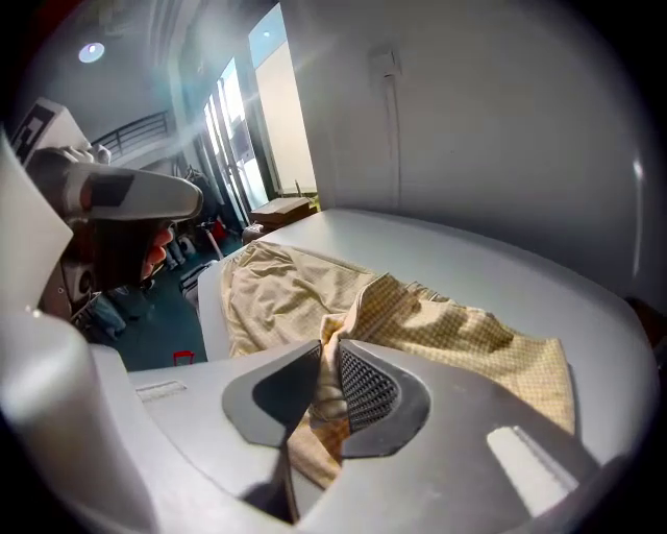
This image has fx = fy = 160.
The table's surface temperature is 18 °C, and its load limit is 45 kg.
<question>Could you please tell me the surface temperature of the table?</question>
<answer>18 °C</answer>
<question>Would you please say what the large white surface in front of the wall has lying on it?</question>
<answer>A yellow checked garment or cloth is lying on the white surface.</answer>
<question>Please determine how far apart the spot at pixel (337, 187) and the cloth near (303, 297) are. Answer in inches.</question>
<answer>around 22 inches</answer>
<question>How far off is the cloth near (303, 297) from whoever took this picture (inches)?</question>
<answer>around 10 inches</answer>
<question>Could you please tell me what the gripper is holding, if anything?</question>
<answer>A yellow checked piece of fabric</answer>
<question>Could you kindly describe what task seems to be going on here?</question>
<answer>The robot seems to be handling a piece of fabric on a table, perhaps to fold or straighten it.</answer>
